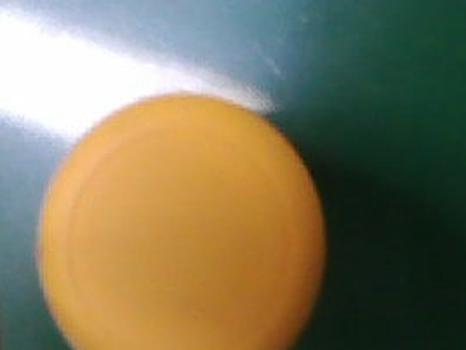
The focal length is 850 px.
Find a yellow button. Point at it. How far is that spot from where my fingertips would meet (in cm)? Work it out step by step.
Where the fingertips would meet: at (249, 284), depth: about 11.7 cm
Yellow button: at (181, 253), depth: about 11.8 cm
Forward = object depth - fingertip depth = 11.8 - 11.7 = 0.1 cm
Right of the fingertips: about -0.9 cm
Down from the fingertips: about -0.4 cm
Straight-line distance = sqrt(forward^2 + right^2 + down^2) = sqrt(0.1^2 + (-0.9)^2 + (-0.4)^2) = 1.0 cm
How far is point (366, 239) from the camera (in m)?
0.18
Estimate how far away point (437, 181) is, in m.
0.19
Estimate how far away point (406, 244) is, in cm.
18.4
